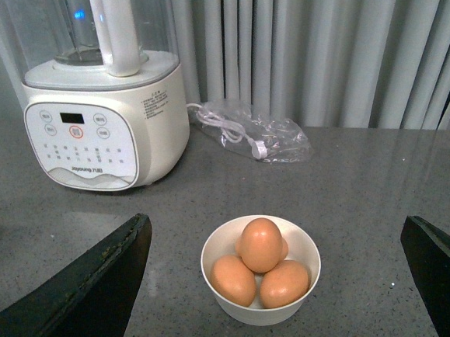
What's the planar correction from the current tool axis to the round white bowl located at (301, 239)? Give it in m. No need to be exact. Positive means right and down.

0.05, 0.18

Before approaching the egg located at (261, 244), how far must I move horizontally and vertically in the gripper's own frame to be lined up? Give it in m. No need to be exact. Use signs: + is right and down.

0.01, 0.15

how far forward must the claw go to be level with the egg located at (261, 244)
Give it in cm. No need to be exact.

13

